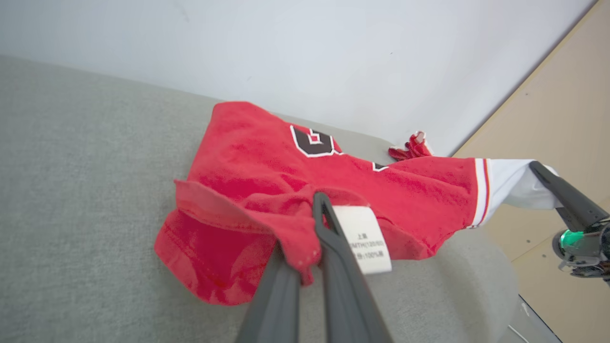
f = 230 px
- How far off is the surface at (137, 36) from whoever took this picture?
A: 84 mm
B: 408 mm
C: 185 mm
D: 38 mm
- B
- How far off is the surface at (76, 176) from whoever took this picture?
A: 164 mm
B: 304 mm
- A
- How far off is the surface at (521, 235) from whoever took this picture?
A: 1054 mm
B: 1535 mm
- A
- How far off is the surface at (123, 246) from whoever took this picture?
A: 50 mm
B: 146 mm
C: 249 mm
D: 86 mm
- B
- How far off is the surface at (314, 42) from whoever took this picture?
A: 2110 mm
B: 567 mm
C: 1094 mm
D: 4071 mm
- B
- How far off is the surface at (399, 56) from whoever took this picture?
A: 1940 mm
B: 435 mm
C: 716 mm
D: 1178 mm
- C
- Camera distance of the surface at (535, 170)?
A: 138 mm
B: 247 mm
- B
